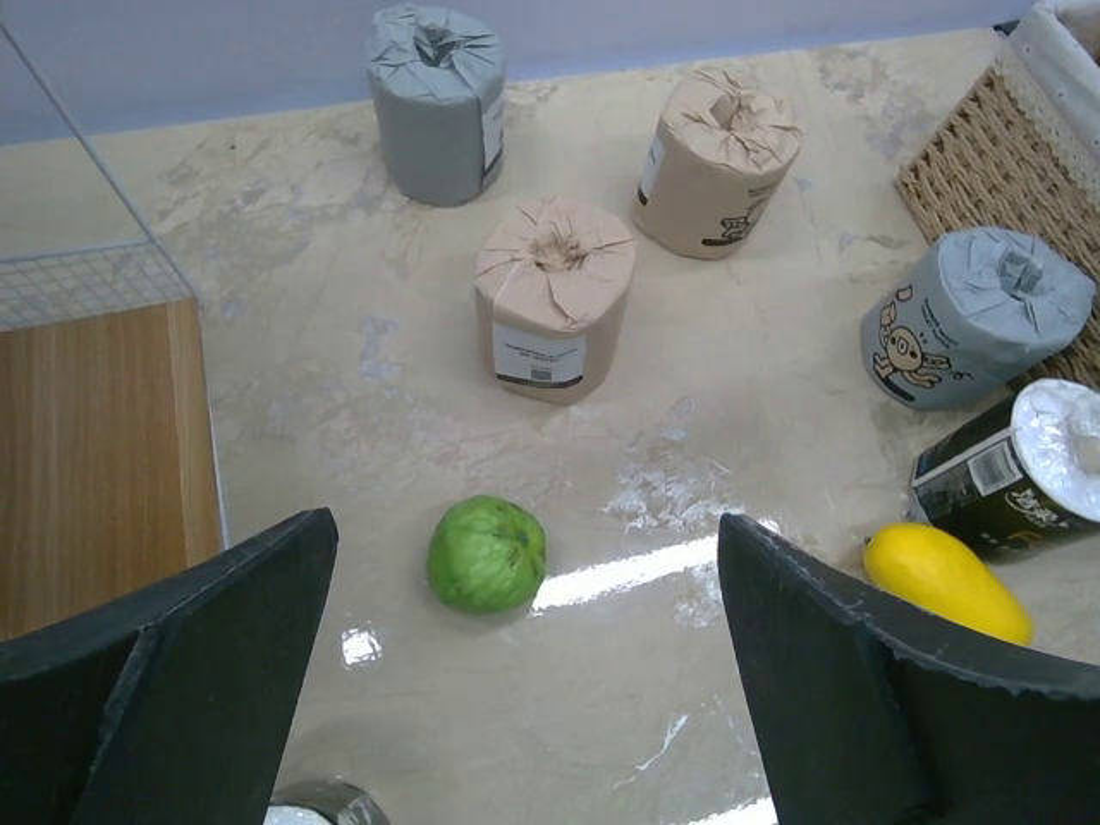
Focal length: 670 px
Question: Please check if the green fruit at x=487, y=550's width goes beyond 6 in. Return a boolean.
Answer: false

Question: Please report the distance between the lens and the tan roll at x=556, y=262. Reply in plain English.
Answer: I'd say 17.4 in.

Question: How far is the wooden board at x=109, y=494 located from the grey roll at x=433, y=59? Reply in plain English.
Answer: Estimated: 14.8 in.

Question: Range to the wooden board at x=109, y=494? Reply in plain English.
Answer: Looks like 17.1 in.

